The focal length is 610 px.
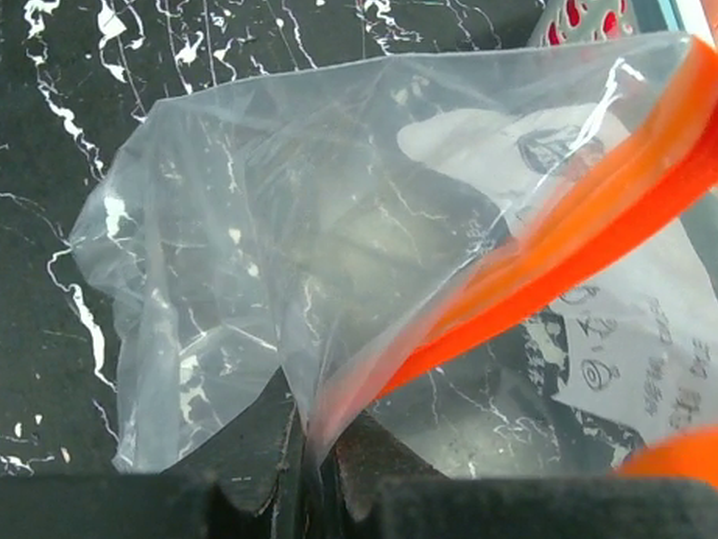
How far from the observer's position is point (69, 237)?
0.324 m

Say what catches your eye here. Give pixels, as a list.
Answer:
- orange zipper strip (581, 211)

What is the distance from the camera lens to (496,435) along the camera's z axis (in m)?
0.332

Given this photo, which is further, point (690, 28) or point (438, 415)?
point (438, 415)

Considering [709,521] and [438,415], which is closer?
[709,521]

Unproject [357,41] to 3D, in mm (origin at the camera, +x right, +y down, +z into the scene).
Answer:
(-1, -132, 357)

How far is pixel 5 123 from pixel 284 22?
0.550 feet

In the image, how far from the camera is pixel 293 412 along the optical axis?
105 millimetres

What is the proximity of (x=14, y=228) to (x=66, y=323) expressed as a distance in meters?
0.060

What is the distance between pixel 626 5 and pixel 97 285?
27.3 cm

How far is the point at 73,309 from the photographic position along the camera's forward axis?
319 millimetres

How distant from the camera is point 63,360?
31.5 cm

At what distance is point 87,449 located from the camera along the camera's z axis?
1.016 feet

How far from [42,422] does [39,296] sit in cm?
6.7

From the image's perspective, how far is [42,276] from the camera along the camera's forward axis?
320 millimetres

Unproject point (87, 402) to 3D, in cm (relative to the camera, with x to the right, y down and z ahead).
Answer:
(-14.4, 7.1, 31.3)

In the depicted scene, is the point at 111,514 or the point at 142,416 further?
the point at 142,416

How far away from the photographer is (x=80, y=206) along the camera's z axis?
32.8 cm
